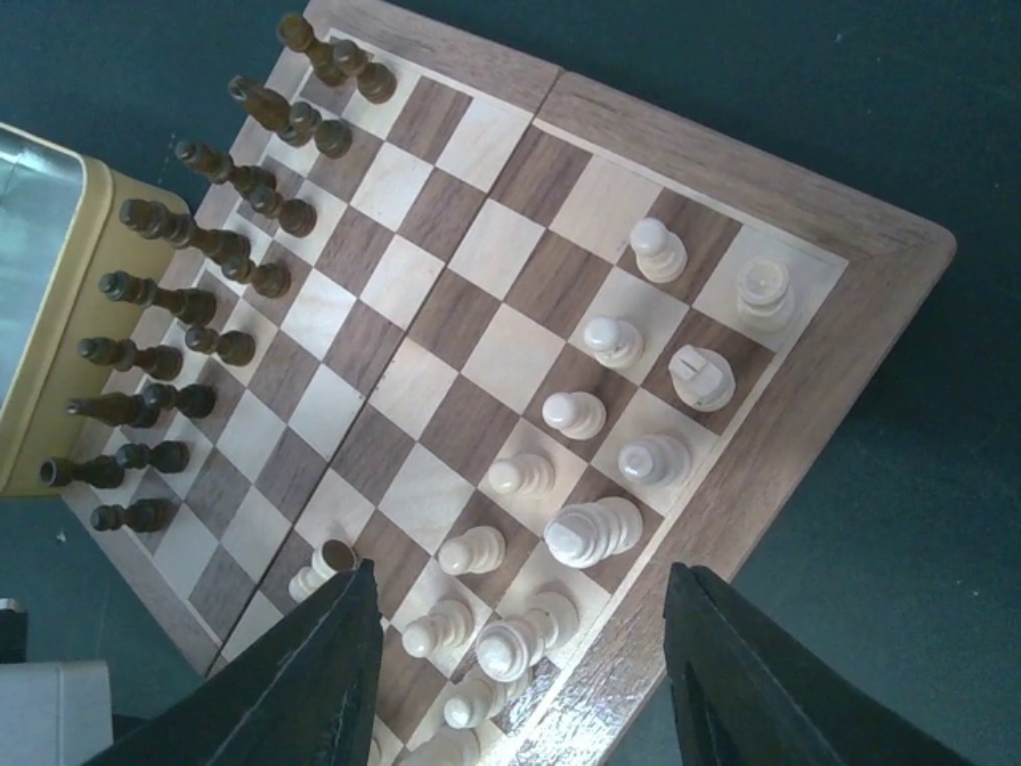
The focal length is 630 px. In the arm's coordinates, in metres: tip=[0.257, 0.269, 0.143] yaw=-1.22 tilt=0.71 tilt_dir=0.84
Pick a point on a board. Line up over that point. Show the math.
Board: pixel (480, 206)
Where the gripper would land: (654, 543)
Gap right in the picture ≈ -0.060 m
Gap up in the picture ≈ 0.122 m
Picture right, in the arm's axes = (cos(yaw), sin(yaw)) = (cos(-1.22), sin(-1.22)) = (0.344, -0.939)
Picture up, in the arm's axes = (-sin(yaw), cos(yaw)) = (0.939, 0.344)
Move = gap right · picture right + gap up · picture up = -0.060 · (0.344, -0.939) + 0.122 · (0.939, 0.344) = (0.094, 0.098) m
Goal = tip + move = (0.257, 0.269) + (0.094, 0.098) = (0.351, 0.367) m
Length of the move = √(0.094² + 0.098²) = 0.136 m
Lined up already (within 0.02 m)? 0.136 ≥ 0.02, so no
